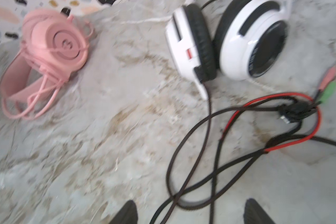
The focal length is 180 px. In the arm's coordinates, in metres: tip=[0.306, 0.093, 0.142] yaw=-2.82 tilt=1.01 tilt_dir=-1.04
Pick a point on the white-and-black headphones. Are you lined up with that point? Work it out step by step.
White-and-black headphones: pixel (237, 33)
Going straight down, the gripper lands at: (224, 211)
Gap right in the image: about 0.043 m
Gap up in the image: about 0.153 m
Image right, in the arm's axes = (cos(yaw), sin(yaw)) = (cos(-2.82), sin(-2.82)) = (-0.949, -0.316)
Image up, in the arm's axes = (-sin(yaw), cos(yaw)) = (0.316, -0.949)
Move = gap right * image right + gap up * image up = 0.043 * (-0.949, -0.316) + 0.153 * (0.316, -0.949) = (0.008, -0.159) m
Target = tip + move = (0.306, 0.093) + (0.008, -0.159) = (0.314, -0.066) m
Length of the move = sqrt(0.008^2 + (-0.159)^2) = 0.159 m
Lined up (within 0.02 m)? 0.159 >= 0.02, so no
